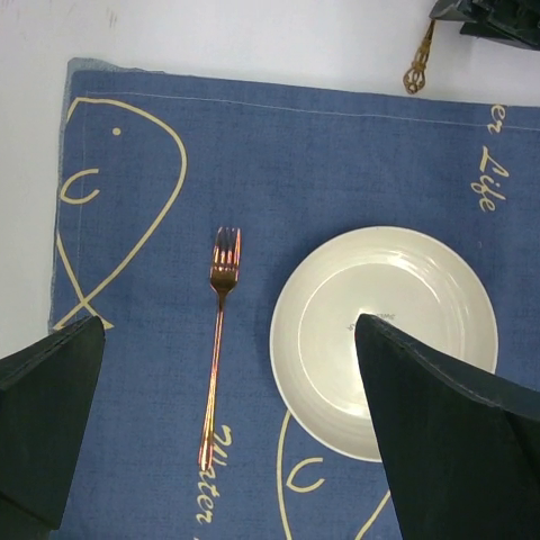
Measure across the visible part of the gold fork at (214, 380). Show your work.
Physical size ≈ 21.2 cm
Edge pixels: (206, 469), (228, 229)
Size in the image = √((228 − 206)² + (469 − 229)²) = 241 px
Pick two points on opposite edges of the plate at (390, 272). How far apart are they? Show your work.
Physical size ≈ 19.5 cm
Edge pixels: (286, 403), (465, 263)
Size in the image = √((465 − 286)² + (403 − 263)²) = 227 px
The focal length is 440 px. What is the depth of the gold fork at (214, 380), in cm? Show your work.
Depth = focal length × physical size / size in the image = 440 × 21.2 / 241 = 38.7 cm
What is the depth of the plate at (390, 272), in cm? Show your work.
Depth = focal length × physical size / size in the image = 440 × 19.5 / 227 = 37.8 cm
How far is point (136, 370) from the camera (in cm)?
38.0
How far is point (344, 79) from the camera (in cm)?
40.0
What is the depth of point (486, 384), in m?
0.087
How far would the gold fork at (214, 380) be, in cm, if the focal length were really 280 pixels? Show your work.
Depth = focal length × physical size / size in the image = 280 × 21.2 / 241 = 24.6 cm
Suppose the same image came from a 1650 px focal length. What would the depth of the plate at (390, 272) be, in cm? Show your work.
Depth = focal length × physical size / size in the image = 1650 × 19.5 / 227 = 141.7 cm
